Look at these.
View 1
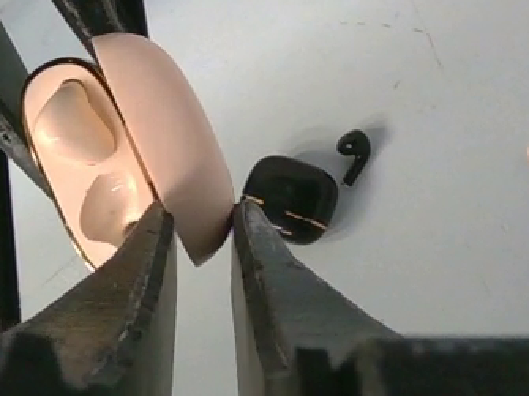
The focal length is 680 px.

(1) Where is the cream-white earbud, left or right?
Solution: left
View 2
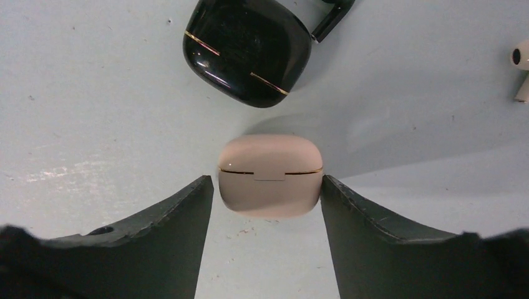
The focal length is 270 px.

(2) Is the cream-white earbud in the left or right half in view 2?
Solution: right
